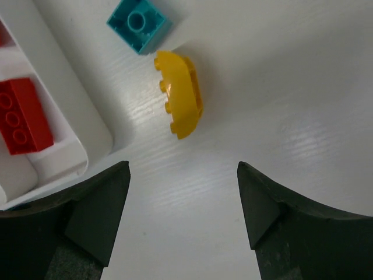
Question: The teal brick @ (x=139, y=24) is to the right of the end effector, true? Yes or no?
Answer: No.

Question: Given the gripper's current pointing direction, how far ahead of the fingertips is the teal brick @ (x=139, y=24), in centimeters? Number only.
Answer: 8.6

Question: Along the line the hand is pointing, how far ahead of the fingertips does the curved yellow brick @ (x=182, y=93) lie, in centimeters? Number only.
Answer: 4.4

